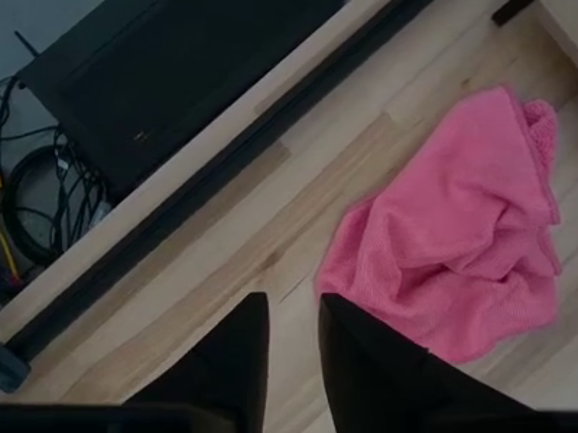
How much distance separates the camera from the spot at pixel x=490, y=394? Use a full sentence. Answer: The estimated depth of the spot at pixel x=490, y=394 from the camera is 6.3 cm.
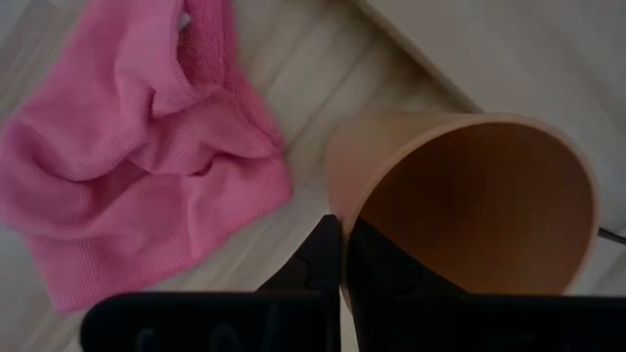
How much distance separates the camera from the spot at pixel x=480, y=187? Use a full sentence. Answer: The estimated depth of the spot at pixel x=480, y=187 from the camera is 14.7 cm.
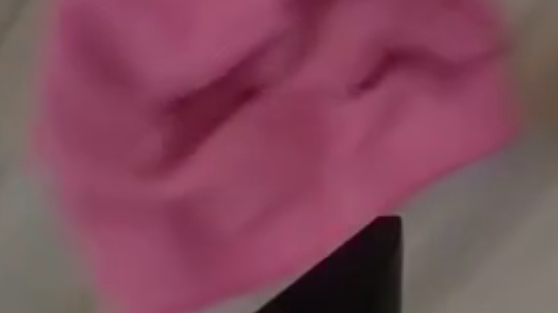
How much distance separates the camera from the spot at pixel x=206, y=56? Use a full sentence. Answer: The estimated depth of the spot at pixel x=206, y=56 from the camera is 23.4 cm.
